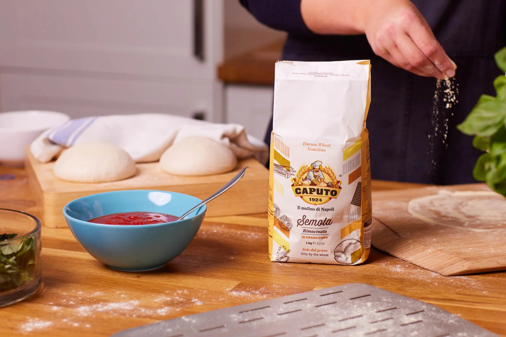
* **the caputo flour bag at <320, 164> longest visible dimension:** 24.1 centimeters.
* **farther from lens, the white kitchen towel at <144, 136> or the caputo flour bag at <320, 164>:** The white kitchen towel.
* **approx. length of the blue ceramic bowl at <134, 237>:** 15.3 centimeters.
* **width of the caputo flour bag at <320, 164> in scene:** 11.9 centimeters.
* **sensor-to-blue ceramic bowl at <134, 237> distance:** 99.7 centimeters.
